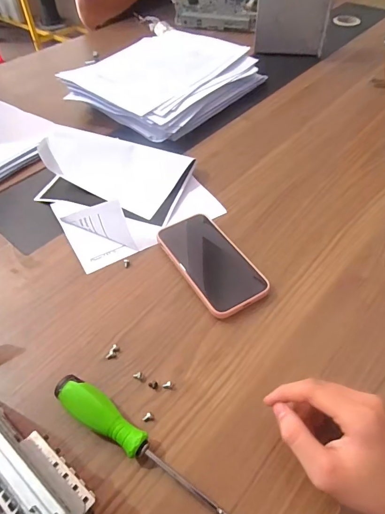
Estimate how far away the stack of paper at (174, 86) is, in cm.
75.1
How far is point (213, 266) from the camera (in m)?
0.445
